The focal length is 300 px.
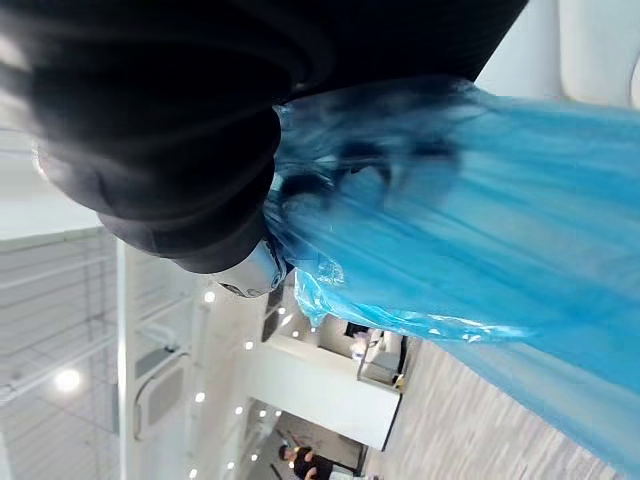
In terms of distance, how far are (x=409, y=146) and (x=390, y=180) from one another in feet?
0.04

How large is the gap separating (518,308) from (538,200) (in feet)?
0.14

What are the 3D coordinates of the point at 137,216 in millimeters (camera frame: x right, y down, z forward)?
(-40, -8, 69)

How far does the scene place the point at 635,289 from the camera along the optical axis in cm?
13.6

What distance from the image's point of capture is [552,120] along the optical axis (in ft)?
0.30

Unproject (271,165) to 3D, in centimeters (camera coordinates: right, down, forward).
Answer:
(-1.2, -2.5, 8.9)

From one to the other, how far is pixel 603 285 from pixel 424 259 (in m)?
0.11

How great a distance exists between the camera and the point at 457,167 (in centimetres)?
9.4

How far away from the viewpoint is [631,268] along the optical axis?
137mm

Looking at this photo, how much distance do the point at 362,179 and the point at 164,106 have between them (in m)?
0.07

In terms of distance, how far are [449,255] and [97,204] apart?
0.10m

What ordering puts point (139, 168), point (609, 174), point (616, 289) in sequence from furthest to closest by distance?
point (616, 289), point (609, 174), point (139, 168)

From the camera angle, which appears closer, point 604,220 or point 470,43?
point 470,43

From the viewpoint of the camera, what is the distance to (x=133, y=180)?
61 millimetres

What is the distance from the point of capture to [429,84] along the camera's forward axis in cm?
8.8

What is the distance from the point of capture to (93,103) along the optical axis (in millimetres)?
46

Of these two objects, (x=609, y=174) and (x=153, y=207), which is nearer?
(x=153, y=207)

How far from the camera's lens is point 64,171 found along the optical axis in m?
0.06

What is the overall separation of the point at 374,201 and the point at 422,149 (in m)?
0.02

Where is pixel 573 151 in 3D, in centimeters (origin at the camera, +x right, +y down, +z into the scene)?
(8.1, -3.1, 9.2)

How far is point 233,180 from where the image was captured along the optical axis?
0.231ft

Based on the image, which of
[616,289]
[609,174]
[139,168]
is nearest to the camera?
[139,168]
